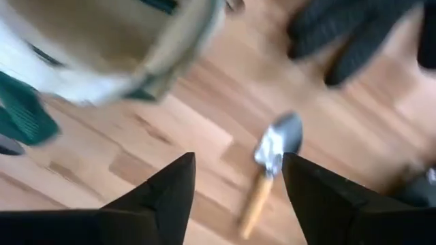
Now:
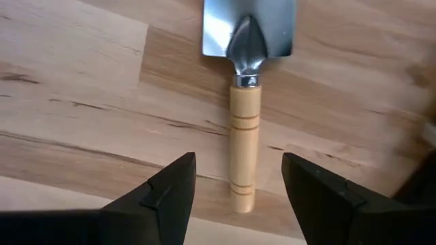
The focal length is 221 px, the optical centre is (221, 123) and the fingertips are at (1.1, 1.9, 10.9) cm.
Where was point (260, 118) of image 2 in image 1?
[269, 194]
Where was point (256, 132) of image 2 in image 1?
[264, 199]
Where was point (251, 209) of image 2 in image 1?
[248, 236]
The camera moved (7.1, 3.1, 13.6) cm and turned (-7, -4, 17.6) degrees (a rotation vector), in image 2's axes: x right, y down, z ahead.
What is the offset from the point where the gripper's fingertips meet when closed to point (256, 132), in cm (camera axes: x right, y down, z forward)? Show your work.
Match in image 1: (264, 199)
Lens distortion: small
With the camera's turn undone = (264, 199) rotated by (7, 4, -17.6) degrees = (295, 153)
Disparity in x = 295 - 256 = 39 px
Pixels from centre = 295 - 221 = 74 px
Depth = (focal length × move right - pixels from centre × move ahead) / disparity = (221 × 7.1 - 74 × 13.6) / 39 = (1569.1 - 1006.4) / 39 = 562.7 / 39 = 14.4 cm
Right of the camera = (x - centre x) × depth / focal length = (256 - 221) × 14.4 / 221 = 2.3 cm
Down from the camera = (y - centre y) × depth / focal length = (132 - 123) × 14.4 / 221 = 0.6 cm
Offset = (right, down, depth) - fingertips = (2.3, 0.6, 14.4) - (1.1, 1.9, 10.9) = (1.2, -1.3, 3.5) cm
Between the fingers? no
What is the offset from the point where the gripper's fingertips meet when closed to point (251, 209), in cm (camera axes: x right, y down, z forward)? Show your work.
Match in image 1: (248, 236)
Lens distortion: small
With the camera's turn undone = (248, 236) rotated by (7, 4, -17.6) degrees = (290, 191)
Disparity in x = 290 - 251 = 39 px
Pixels from centre = 290 - 221 = 69 px
Depth = (focal length × move right - pixels from centre × move ahead) / disparity = (221 × 7.1 - 69 × 13.6) / 39 = (1569.1 - 938.4) / 39 = 630.7 / 39 = 16.2 cm
Right of the camera = (x - centre x) × depth / focal length = (251 - 221) × 16.2 / 221 = 2.2 cm
Down from the camera = (y - centre y) × depth / focal length = (209 - 123) × 16.2 / 221 = 6.3 cm
Offset = (right, down, depth) - fingertips = (2.2, 6.3, 16.2) - (1.1, 1.9, 10.9) = (1.1, 4.4, 5.3) cm
Between the fingers? no
